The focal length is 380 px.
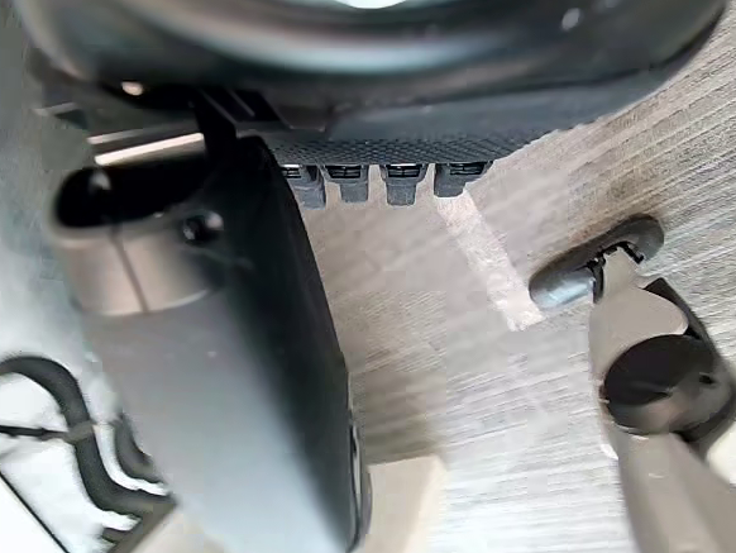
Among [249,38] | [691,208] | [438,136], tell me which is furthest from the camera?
[691,208]

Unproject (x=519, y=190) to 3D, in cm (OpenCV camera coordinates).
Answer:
(24.8, -14.1, 61.9)

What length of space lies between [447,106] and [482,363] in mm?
787

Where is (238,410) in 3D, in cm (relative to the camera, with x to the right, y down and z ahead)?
(-2.0, 2.1, 5.9)

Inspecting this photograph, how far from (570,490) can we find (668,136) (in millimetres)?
721

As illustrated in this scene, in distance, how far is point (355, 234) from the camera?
78.8cm

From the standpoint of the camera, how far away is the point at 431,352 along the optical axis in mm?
824

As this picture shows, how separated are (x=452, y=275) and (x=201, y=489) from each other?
2.278 feet

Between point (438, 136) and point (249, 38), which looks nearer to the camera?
point (249, 38)

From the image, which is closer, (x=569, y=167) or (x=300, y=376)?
(x=300, y=376)

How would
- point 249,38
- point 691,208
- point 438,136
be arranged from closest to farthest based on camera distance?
point 249,38 → point 438,136 → point 691,208

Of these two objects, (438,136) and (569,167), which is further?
(569,167)

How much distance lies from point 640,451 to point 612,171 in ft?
1.382

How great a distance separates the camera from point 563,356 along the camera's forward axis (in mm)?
701

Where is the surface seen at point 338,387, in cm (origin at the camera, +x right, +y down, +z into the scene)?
(-0.6, 2.3, 7.9)

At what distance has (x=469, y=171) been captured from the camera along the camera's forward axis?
0.102 meters

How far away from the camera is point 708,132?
0.493 m

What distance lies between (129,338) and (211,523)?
0.138 feet

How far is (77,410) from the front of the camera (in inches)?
23.50

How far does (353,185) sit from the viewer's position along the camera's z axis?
0.123 metres

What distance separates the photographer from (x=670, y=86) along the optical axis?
0.491 metres

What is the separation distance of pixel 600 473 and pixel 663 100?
2.282 ft

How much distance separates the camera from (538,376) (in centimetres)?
73.9
